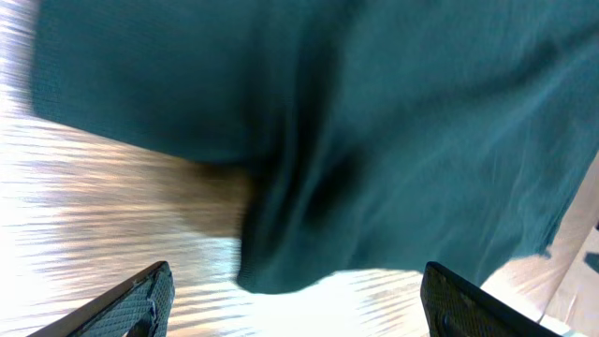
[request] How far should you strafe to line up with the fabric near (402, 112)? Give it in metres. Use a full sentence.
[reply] The lateral shift required before the jaws line up with the fabric near (402, 112) is 0.058 m to the right.
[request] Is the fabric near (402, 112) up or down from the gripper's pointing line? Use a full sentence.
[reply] For pointing at the fabric near (402, 112), the required vertical shift in gripper coordinates is up.
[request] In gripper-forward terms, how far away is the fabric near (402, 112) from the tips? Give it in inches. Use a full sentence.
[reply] Projected onto the approach axis, the distance from the fingertips to the fabric near (402, 112) comes to 3.7 in.
